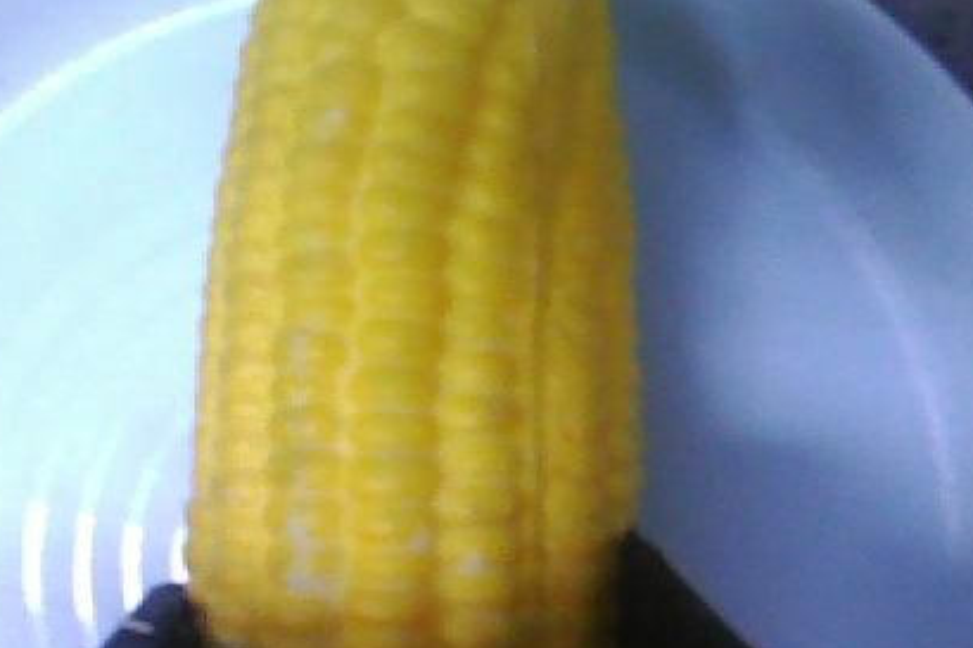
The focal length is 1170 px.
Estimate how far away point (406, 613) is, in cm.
9.8
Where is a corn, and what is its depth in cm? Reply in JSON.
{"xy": [418, 421], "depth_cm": 10.2}
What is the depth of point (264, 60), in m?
0.119
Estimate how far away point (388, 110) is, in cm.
10.9
